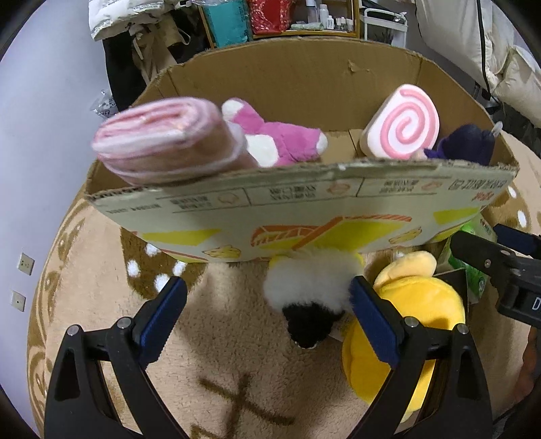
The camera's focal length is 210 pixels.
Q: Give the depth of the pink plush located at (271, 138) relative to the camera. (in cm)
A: Roughly 15.7 centimeters.
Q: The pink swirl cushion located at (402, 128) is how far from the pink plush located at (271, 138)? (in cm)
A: Just about 10.9 centimeters.
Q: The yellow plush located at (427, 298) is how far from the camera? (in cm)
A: It's 7.7 centimeters away.
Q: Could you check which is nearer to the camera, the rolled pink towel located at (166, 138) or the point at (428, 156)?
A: The rolled pink towel located at (166, 138) is closer to the camera.
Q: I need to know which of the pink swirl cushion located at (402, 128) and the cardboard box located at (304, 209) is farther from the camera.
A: The farther one is the pink swirl cushion.
